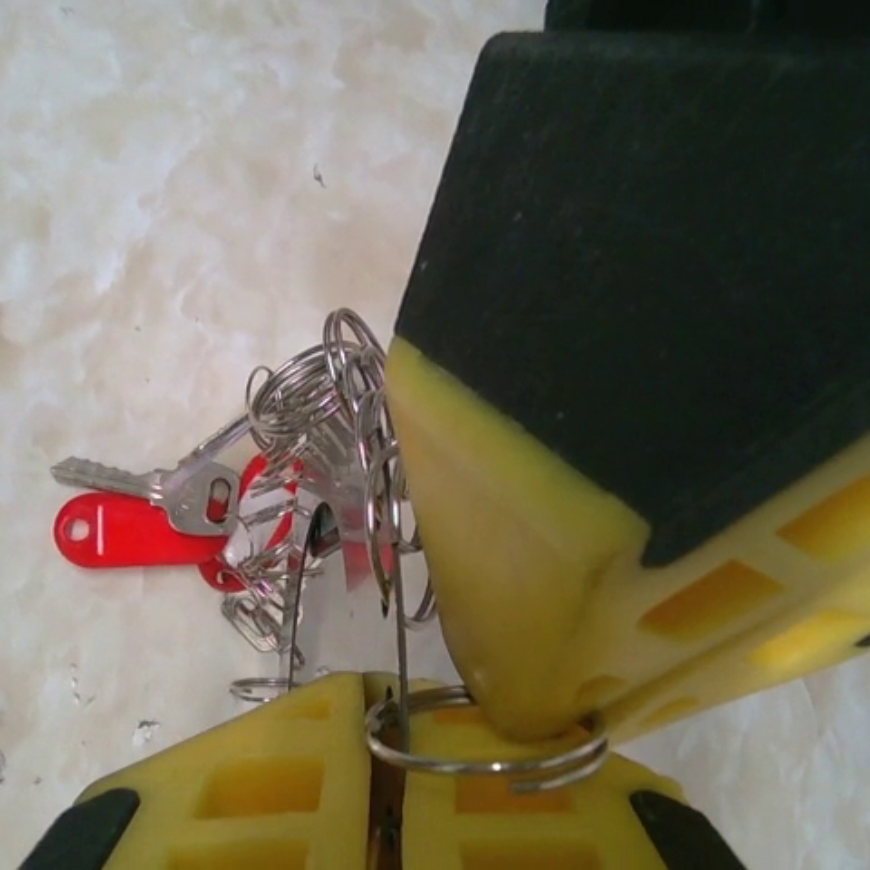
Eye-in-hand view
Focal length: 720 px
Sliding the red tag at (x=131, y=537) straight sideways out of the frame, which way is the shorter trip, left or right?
left
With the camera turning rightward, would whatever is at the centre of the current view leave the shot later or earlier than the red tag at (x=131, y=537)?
later
